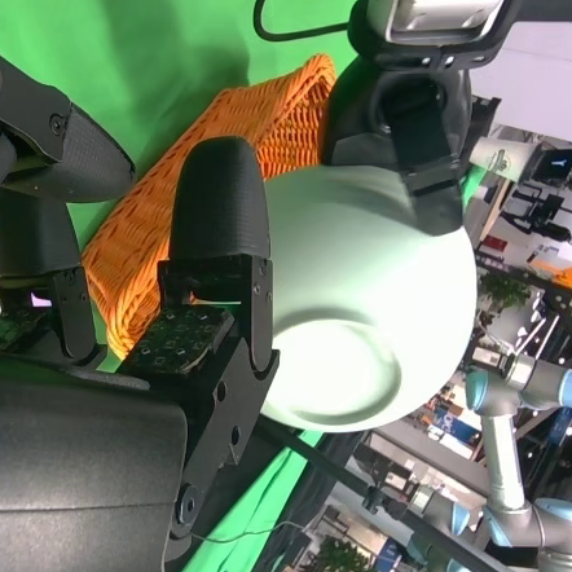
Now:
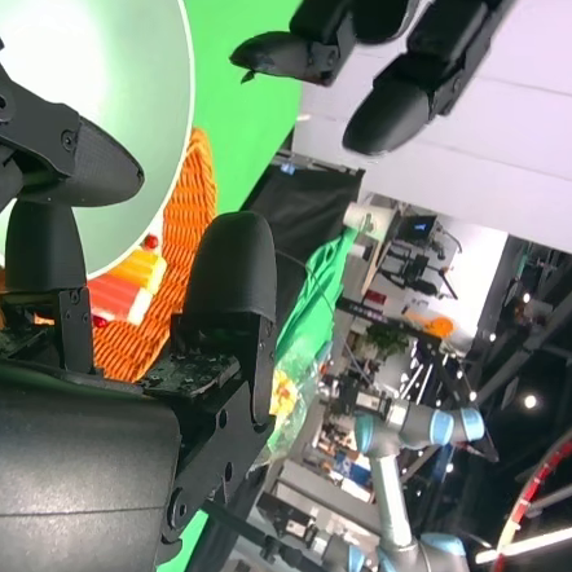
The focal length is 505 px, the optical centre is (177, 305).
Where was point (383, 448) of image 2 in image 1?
[498, 406]
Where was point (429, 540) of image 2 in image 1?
[544, 505]
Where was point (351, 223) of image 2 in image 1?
[479, 161]
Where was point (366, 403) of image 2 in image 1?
[484, 358]
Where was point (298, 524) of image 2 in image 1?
[397, 477]
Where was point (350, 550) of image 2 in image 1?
[453, 507]
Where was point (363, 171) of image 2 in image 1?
[498, 100]
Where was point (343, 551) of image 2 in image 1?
[445, 508]
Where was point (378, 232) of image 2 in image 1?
[512, 170]
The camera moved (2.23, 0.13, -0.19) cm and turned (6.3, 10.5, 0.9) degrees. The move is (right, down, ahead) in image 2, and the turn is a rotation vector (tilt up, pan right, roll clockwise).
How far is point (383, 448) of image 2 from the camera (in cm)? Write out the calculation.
Same point in image 1: (498, 406)
Lens distortion: small
Corrected for the turn = (498, 406) rotated by (-6.3, -10.5, -0.9) degrees = (389, 449)
Shift in x = 389 - 383 = 6 px, too small to triangulate
Estimated depth ≈ 141.5 cm
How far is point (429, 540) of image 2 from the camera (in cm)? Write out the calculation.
Same point in image 1: (544, 505)
Lens distortion: too large to triangulate
Estimated depth ≈ 156.9 cm
